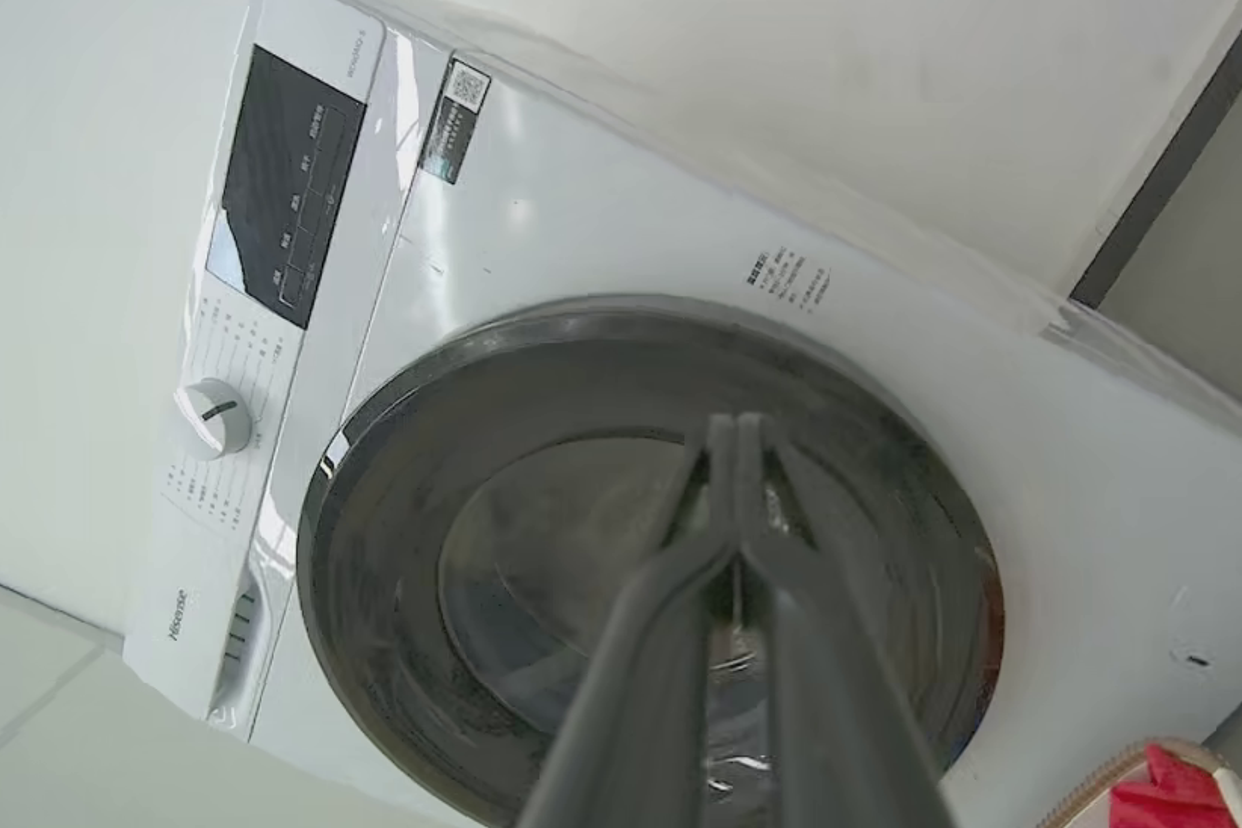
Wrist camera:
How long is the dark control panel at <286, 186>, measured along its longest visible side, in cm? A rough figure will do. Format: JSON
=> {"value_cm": 15}
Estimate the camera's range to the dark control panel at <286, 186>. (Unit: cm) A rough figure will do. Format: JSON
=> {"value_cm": 46}
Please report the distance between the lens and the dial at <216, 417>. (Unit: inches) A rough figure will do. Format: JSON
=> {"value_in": 20}
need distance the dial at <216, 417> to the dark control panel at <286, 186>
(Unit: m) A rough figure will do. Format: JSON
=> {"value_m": 0.17}
